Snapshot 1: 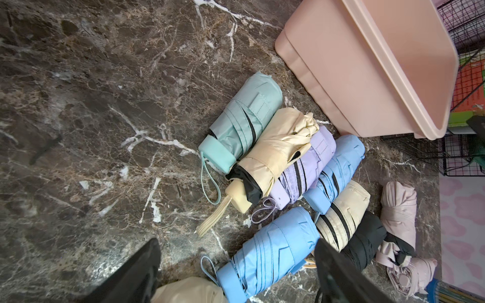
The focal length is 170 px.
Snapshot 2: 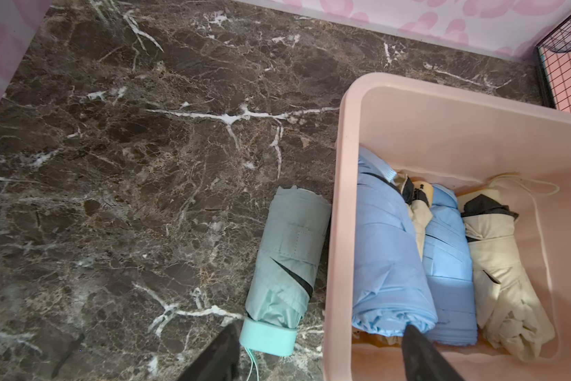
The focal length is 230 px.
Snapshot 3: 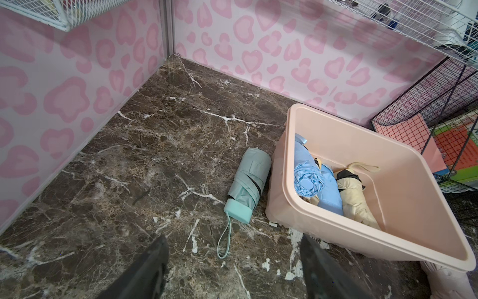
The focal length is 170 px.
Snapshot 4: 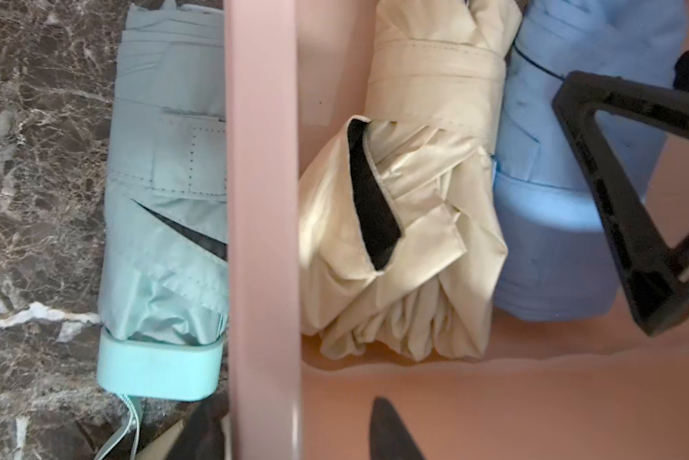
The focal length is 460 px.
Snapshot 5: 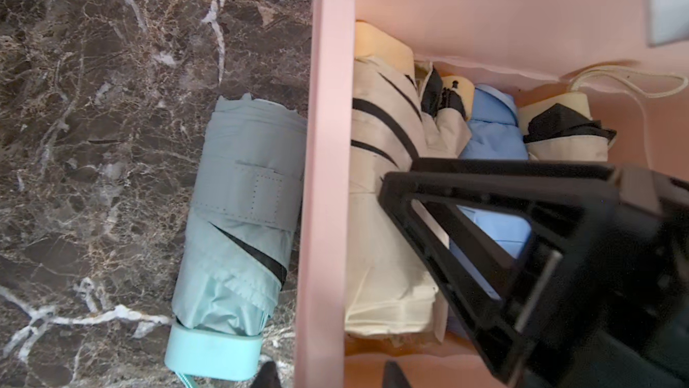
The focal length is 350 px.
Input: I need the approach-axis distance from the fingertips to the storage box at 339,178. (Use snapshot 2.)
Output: It's 3.0 inches.
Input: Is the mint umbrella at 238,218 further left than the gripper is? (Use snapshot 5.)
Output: yes
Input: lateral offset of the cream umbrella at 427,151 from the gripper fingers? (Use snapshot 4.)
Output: Estimate: 1.9 inches right.
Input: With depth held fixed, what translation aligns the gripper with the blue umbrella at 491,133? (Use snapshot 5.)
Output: Roughly 4.3 inches right and 0.4 inches up.
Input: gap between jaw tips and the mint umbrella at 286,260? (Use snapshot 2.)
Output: About 5.6 inches.
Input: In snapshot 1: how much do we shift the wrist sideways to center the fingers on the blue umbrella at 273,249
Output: For the blue umbrella at 273,249: 2.0 inches right.
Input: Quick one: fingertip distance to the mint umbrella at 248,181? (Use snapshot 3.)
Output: 9.9 inches in a straight line.
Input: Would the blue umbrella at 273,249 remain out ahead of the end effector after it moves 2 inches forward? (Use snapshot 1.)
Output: yes
